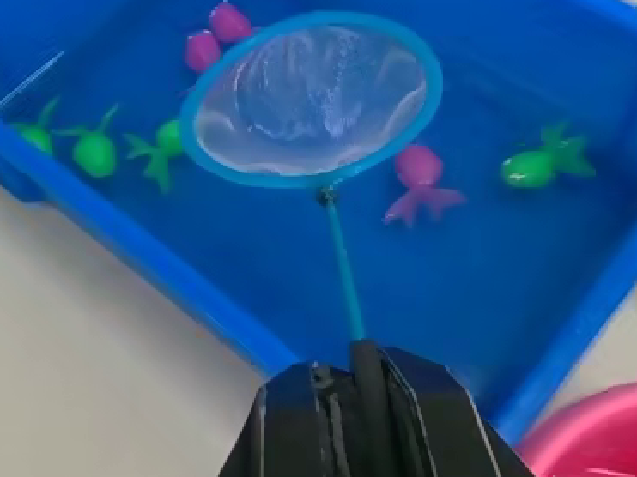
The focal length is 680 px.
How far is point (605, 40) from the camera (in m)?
0.256
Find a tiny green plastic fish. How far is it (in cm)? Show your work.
Position in the image: (529, 170)
Endpoints: (501, 166), (584, 148)
Apparent size = sqrt((584 - 501)^2 + (166 - 148)^2) = 85 px
Actual size: about 3.7 cm
Distance from the camera = focal length * actual size / apparent size = 680 * 3.7 / 85 = 29.6 cm
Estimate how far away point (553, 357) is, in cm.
19.8
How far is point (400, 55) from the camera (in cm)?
19.8
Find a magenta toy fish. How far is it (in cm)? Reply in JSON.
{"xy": [426, 179], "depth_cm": 29.0}
